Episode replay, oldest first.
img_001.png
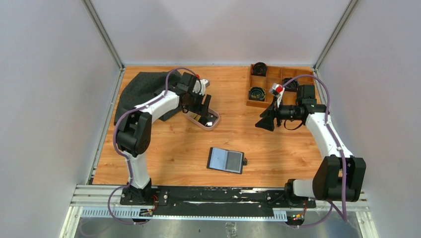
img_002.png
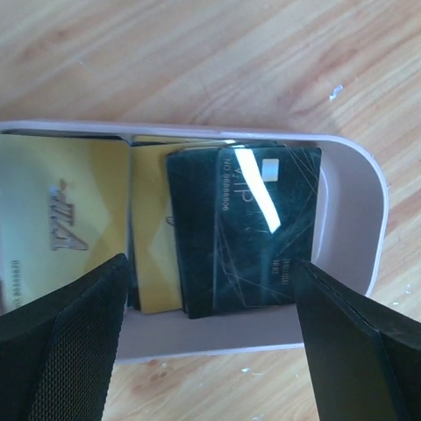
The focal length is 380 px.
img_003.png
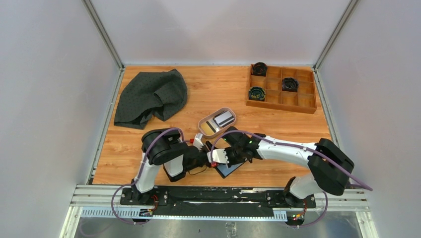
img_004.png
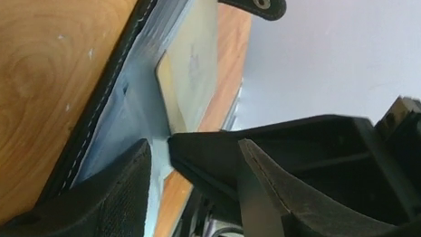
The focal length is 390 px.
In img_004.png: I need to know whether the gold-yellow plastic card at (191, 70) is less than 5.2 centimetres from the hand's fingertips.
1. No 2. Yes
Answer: 2.
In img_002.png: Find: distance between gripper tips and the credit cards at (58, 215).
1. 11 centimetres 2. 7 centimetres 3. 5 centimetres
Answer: 2.
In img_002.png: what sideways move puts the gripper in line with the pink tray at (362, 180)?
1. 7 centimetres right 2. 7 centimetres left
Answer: 1.
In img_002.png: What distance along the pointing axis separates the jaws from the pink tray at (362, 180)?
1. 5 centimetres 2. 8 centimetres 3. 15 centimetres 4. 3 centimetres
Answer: 1.
